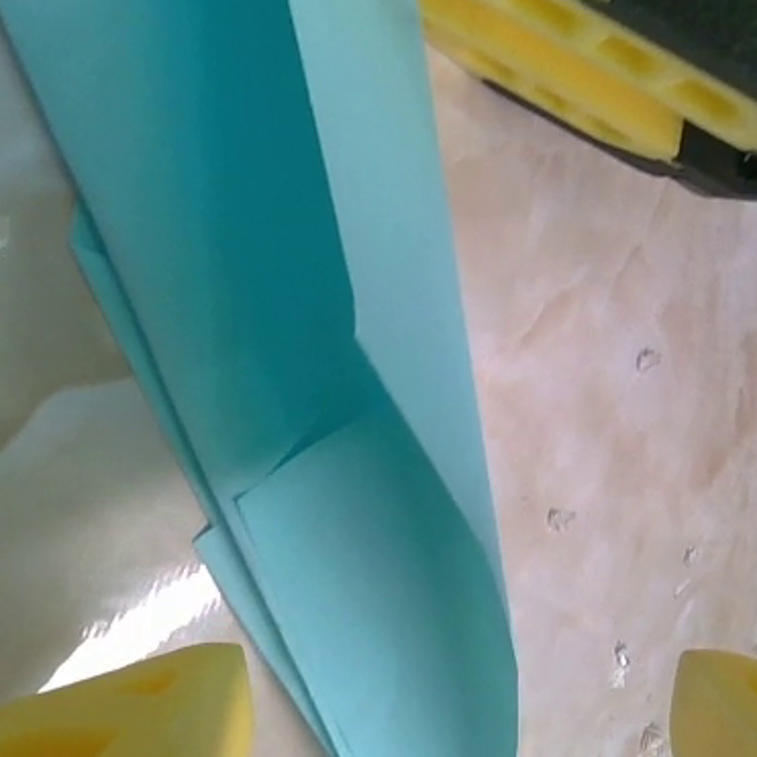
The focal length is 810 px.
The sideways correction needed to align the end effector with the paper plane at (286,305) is 2.5 centimeters to the left.
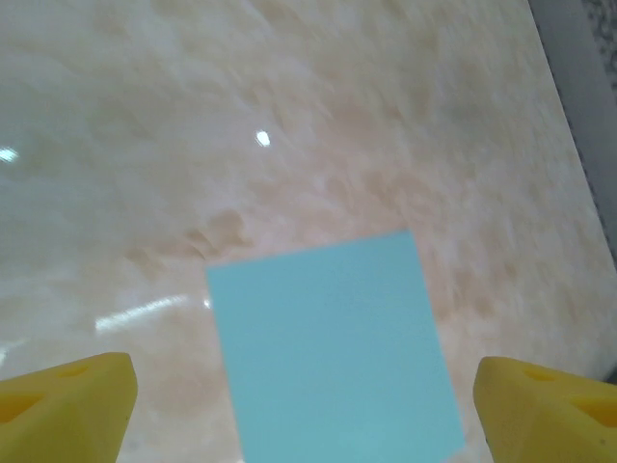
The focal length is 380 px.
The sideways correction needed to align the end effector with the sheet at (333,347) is 2.1 centimeters to the right.
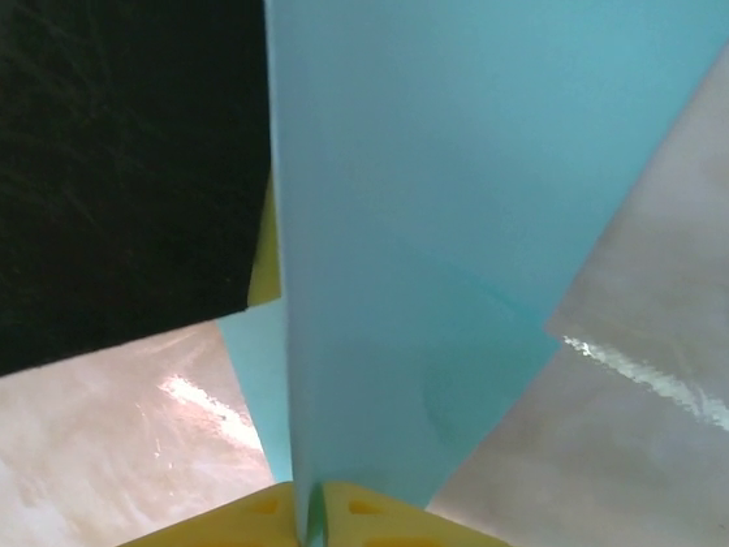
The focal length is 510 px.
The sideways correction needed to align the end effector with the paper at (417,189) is 2.1 centimeters to the right.
